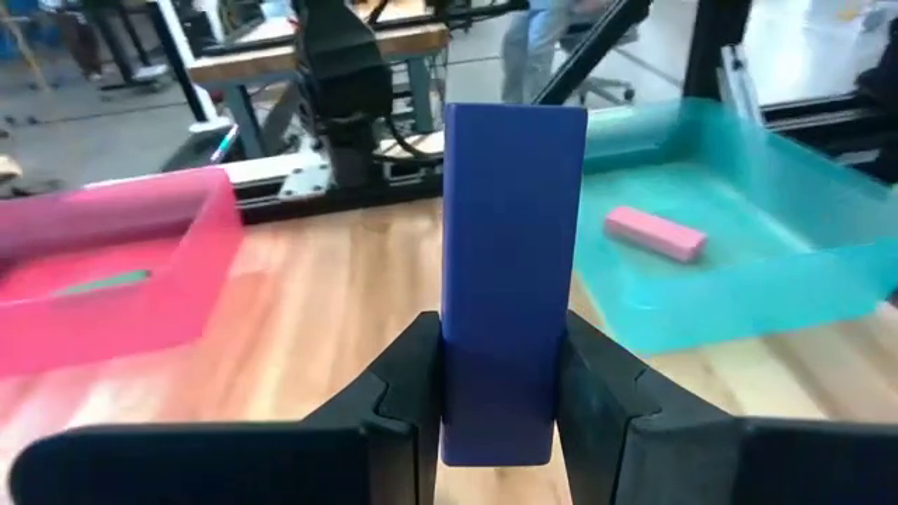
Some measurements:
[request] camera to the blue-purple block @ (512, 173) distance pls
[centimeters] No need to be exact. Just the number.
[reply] 8
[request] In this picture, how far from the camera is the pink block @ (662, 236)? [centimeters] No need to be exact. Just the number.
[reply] 36
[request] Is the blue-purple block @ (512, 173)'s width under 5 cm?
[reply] yes
